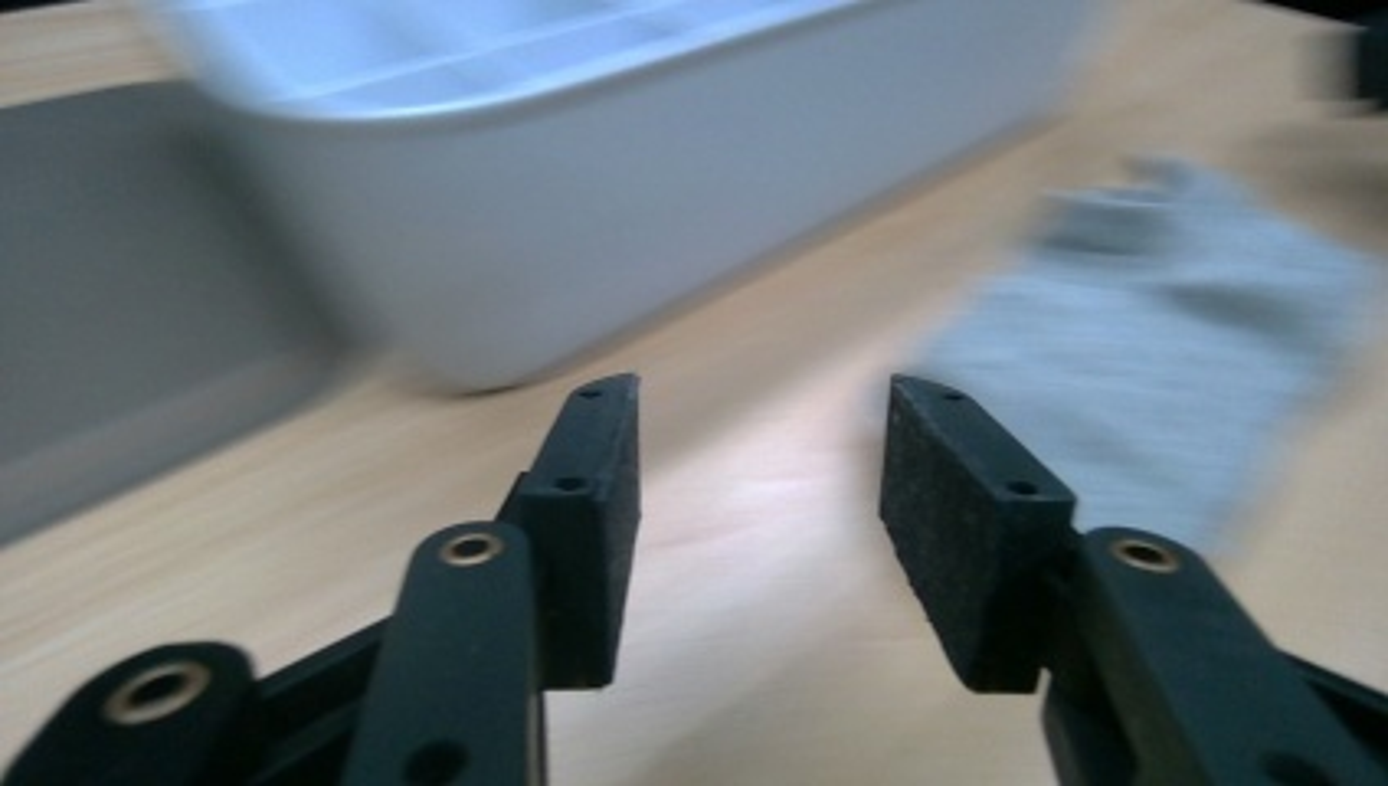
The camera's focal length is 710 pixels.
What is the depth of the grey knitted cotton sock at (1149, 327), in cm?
21.2
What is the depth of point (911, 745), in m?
0.127
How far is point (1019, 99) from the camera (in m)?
0.255
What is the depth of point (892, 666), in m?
0.137
